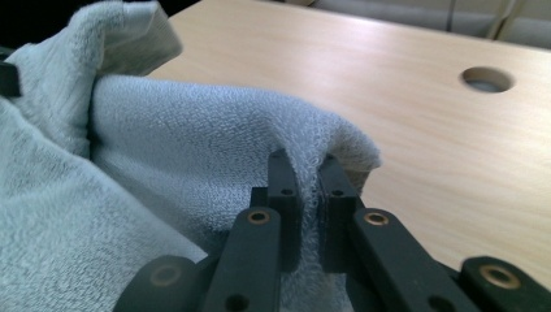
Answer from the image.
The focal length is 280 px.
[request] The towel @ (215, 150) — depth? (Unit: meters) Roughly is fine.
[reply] 0.13 metres
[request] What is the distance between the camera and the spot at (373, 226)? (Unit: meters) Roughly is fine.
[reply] 0.07 metres
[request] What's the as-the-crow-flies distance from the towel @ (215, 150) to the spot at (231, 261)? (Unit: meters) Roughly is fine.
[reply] 0.08 metres
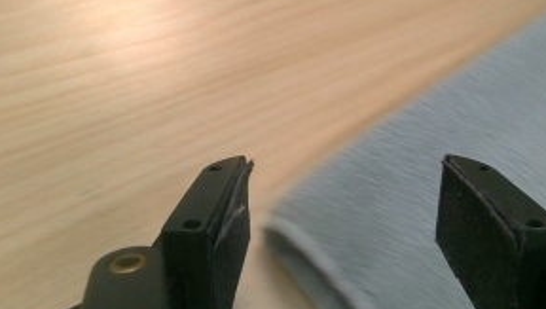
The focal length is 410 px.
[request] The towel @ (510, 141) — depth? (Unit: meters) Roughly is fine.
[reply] 0.19 metres
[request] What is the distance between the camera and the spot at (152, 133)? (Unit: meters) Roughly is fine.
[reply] 0.16 metres
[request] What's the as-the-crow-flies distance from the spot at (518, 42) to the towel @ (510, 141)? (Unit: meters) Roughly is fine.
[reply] 0.08 metres
